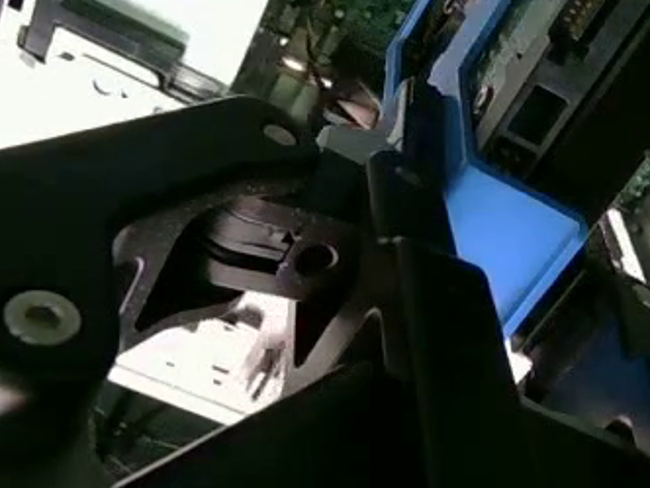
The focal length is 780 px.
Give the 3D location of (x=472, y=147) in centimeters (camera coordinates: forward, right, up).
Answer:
(13.1, 2.5, 1.6)

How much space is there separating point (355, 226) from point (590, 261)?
46mm

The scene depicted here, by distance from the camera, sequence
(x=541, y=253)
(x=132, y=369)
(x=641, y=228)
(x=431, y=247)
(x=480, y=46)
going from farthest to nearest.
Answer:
(x=132, y=369) > (x=641, y=228) > (x=480, y=46) > (x=541, y=253) > (x=431, y=247)

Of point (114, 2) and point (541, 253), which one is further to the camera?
point (114, 2)

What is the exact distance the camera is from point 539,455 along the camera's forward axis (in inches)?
3.25

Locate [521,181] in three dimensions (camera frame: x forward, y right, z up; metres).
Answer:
(0.130, 0.034, 0.011)

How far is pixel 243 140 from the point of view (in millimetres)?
105

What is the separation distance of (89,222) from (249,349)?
20.68 inches

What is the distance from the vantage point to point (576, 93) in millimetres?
122

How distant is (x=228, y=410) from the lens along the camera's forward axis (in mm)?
662

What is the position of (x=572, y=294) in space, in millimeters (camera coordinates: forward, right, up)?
(130, 43, -9)

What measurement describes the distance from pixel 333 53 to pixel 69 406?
0.377 m

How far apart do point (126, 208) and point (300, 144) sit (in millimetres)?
31

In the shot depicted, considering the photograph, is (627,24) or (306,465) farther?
(627,24)

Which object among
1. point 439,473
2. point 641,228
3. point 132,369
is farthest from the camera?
point 132,369

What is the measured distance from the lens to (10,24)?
1.053 feet

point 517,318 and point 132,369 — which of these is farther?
point 132,369

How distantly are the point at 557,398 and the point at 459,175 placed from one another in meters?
0.040

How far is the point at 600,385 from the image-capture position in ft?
0.365

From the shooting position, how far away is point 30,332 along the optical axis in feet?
0.232

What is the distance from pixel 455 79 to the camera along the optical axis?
0.504 ft

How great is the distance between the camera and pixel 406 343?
3.29 inches

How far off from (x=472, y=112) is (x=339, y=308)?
0.051m
